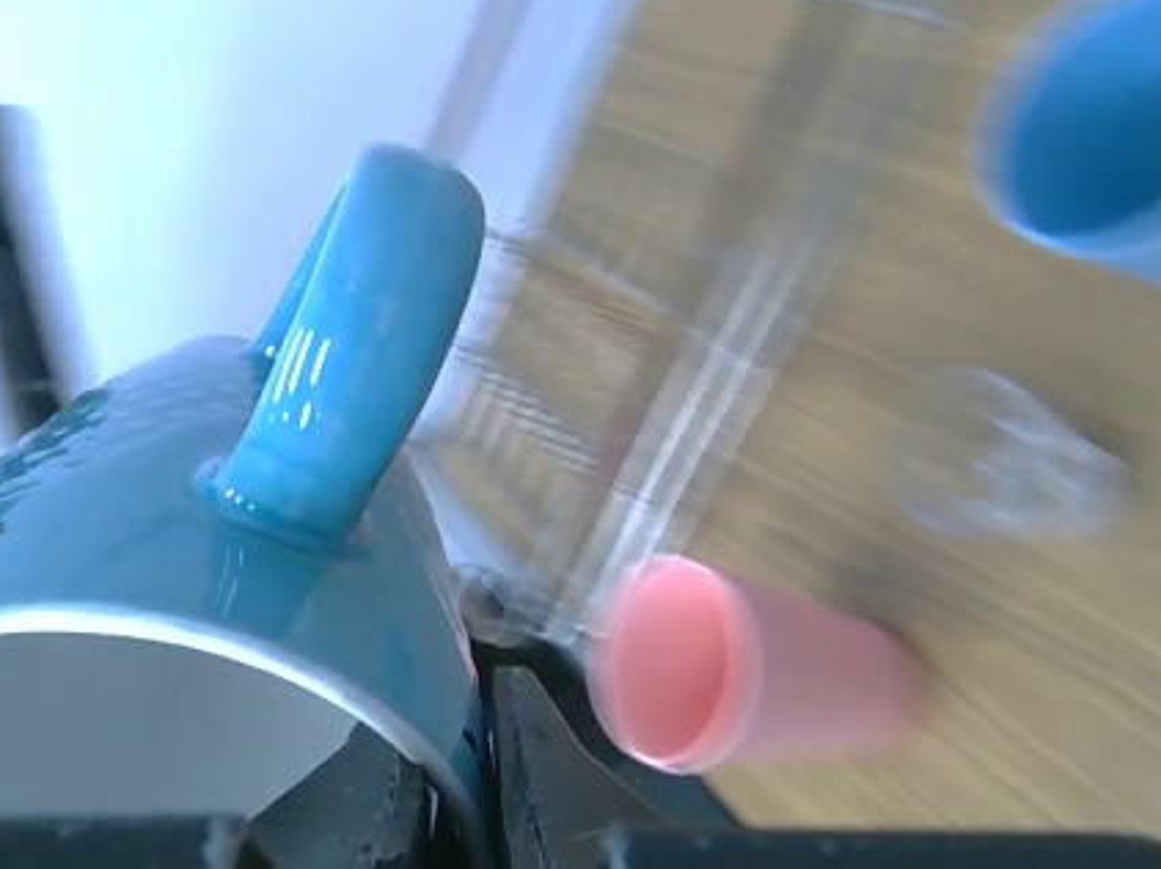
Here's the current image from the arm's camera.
the blue mug at pixel (x=1159, y=141) depth value: 378 mm
estimated depth of the pink tumbler: 496 mm
length estimate for the pink tumbler: 144 mm
the pink tumbler width across: 77 mm
range the blue mug at pixel (x=1159, y=141) to the pink tumbler at pixel (x=683, y=691): 288 mm
